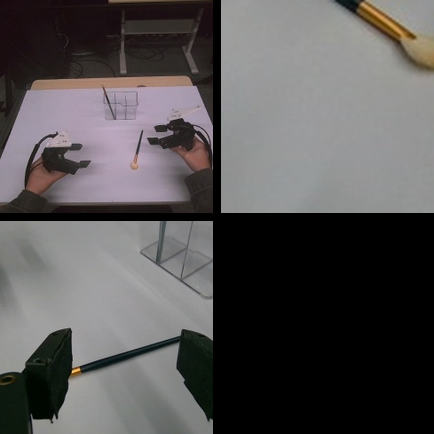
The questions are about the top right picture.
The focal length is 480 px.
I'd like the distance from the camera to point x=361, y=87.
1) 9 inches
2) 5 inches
1
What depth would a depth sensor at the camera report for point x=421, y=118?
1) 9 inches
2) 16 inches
1
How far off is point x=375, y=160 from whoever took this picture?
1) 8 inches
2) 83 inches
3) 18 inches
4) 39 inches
1
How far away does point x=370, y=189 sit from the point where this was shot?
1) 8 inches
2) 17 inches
1
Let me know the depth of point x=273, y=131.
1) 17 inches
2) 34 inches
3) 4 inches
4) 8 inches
4
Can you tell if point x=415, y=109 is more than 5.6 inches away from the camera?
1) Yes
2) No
1
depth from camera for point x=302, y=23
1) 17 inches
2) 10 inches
2
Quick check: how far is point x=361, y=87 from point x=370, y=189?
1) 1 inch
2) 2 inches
2
